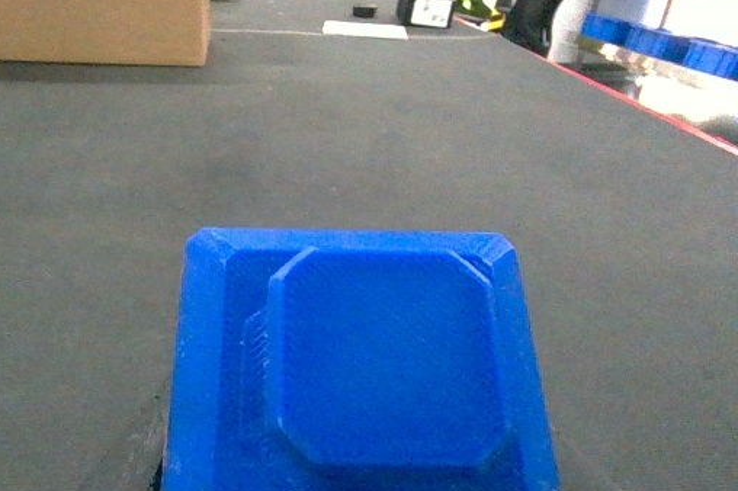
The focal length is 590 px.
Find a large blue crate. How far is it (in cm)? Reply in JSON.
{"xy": [358, 443], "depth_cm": 6.2}
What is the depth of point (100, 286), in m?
0.49
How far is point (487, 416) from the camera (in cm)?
6.5
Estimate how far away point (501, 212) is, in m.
0.65
